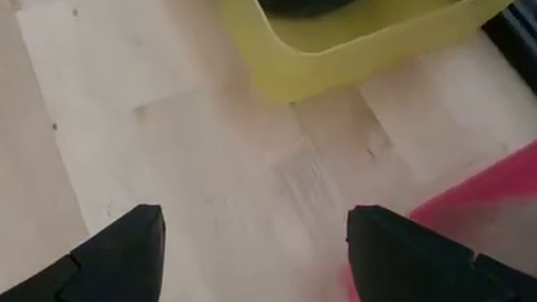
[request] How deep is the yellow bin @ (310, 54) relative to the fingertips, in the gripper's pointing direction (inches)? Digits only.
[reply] 5.2
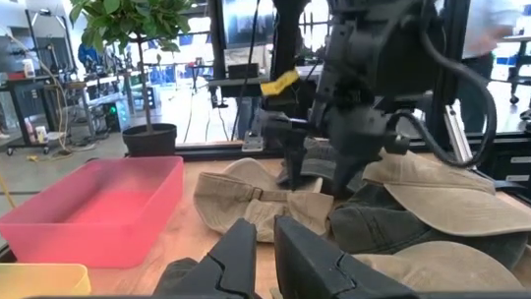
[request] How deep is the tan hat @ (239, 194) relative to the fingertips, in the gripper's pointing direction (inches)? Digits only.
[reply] 12.4
